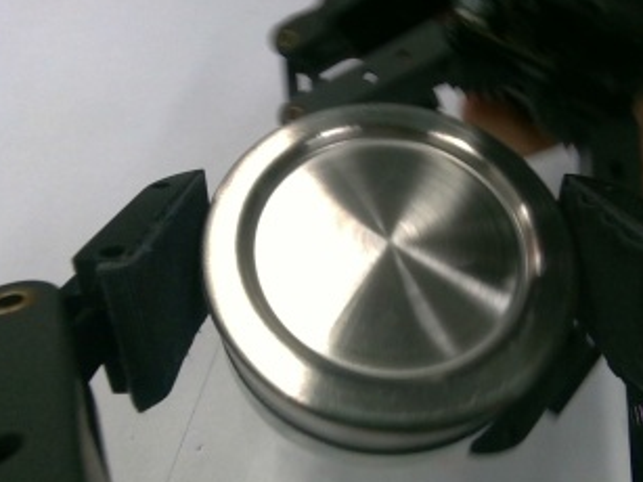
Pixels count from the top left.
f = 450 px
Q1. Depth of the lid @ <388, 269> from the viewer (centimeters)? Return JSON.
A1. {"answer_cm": 8.4}

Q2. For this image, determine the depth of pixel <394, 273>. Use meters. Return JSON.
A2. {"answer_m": 0.084}

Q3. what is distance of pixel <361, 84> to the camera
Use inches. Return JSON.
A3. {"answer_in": 5.0}

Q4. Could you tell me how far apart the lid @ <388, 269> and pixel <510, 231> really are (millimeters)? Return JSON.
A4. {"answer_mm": 26}

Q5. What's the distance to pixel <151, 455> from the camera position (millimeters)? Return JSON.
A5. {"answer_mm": 199}

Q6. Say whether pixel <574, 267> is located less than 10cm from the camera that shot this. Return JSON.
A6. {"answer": true}

